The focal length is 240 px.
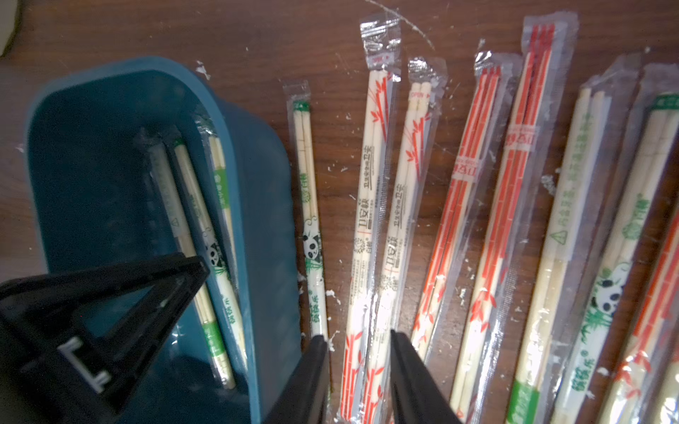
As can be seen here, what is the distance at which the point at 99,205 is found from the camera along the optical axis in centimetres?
17.6

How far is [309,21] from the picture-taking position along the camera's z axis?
16.2 cm

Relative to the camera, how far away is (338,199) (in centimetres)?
16.6

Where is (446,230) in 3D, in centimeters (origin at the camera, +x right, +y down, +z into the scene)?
(5.9, 0.8, 14.1)

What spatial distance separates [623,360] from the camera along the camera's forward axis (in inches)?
4.83

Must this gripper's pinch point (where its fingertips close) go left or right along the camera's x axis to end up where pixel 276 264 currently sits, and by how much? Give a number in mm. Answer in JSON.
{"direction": "left", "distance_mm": 46}

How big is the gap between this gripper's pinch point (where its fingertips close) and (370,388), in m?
0.10

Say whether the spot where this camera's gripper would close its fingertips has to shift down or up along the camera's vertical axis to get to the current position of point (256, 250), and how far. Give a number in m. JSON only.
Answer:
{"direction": "up", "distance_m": 0.034}

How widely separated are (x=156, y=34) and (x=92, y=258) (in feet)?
0.59

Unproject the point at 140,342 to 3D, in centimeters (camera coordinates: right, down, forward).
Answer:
(-11.2, 6.5, 13.0)

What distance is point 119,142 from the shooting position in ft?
0.59

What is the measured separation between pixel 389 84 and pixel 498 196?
0.09 meters

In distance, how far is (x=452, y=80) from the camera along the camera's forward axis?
13.8 cm

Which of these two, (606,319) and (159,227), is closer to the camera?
(606,319)

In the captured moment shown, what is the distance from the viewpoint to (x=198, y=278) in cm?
16.5

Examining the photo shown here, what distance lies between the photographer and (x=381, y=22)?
14.7 centimetres

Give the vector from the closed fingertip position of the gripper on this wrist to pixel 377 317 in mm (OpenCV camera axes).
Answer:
(17, 14, 68)

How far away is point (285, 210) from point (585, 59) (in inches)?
6.97

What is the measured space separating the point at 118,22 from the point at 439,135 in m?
0.30

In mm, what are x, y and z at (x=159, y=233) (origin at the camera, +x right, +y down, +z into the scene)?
(-163, 15, 207)

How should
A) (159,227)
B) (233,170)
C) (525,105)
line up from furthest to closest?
1. (159,227)
2. (525,105)
3. (233,170)

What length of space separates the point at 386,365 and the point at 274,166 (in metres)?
0.14

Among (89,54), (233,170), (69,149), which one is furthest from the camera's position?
(89,54)

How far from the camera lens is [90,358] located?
0.358ft

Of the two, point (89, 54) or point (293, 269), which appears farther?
point (89, 54)

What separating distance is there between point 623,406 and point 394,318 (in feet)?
0.40
